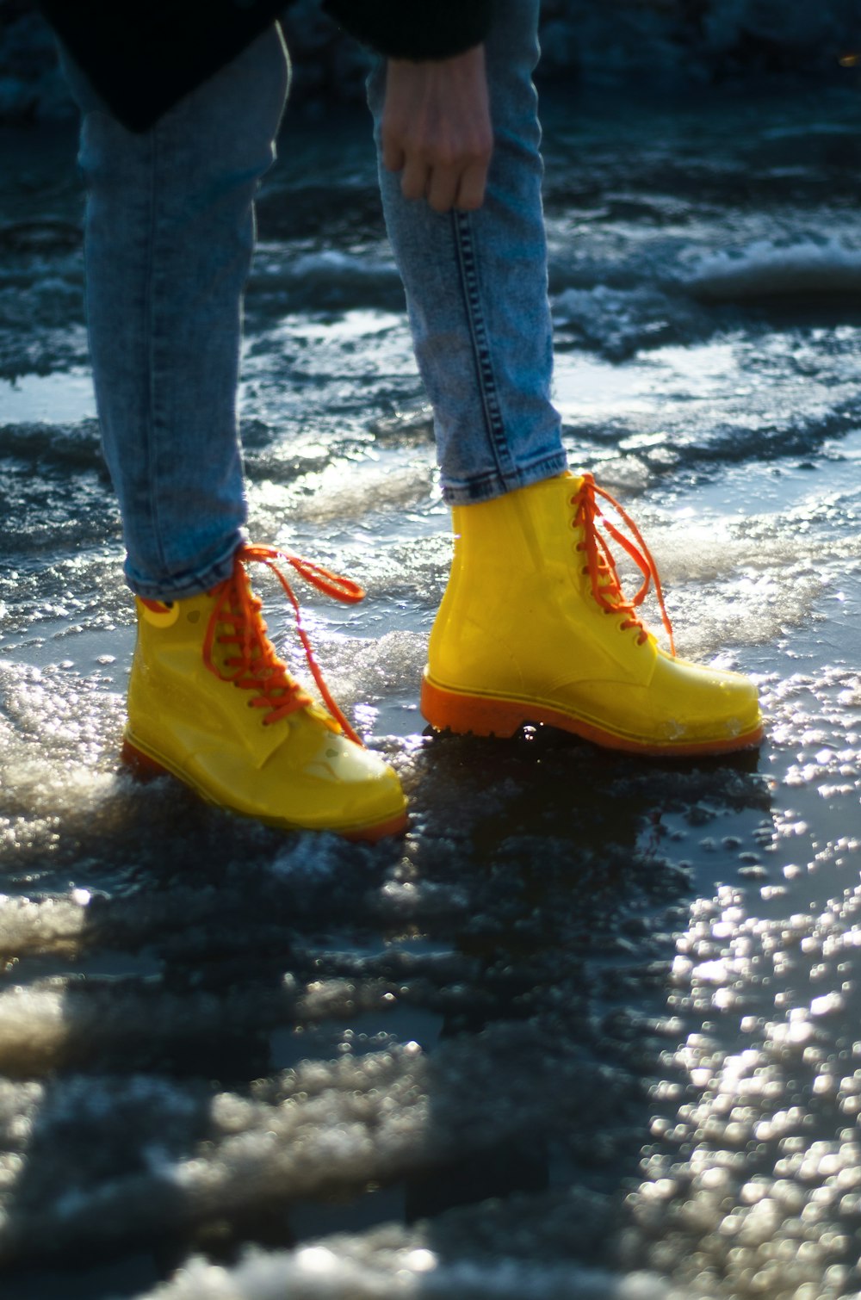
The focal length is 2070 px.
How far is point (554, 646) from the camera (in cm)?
177.1
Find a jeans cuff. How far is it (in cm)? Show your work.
Pixel: (186, 578)
Opposite edges: (135, 593), (246, 540)
Span in the image = √((246 - 135)² + (593 - 540)²) = 123 px
Actual span ≈ 9.8 cm
Distance = focal length × actual span / span in the image = 2070 × 9.8 / 123 = 164.9 cm
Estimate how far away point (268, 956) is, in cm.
152.0
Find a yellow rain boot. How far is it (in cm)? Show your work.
Pixel: (567, 636)
Opposite edges: (455, 553), (728, 751)
Span in the image = √((728 - 455)² + (751 - 553)²) = 337 px
Actual span ≈ 28.9 cm
Distance = focal length × actual span / span in the image = 2070 × 28.9 / 337 = 177.5 cm
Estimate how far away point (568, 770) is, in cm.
176.4
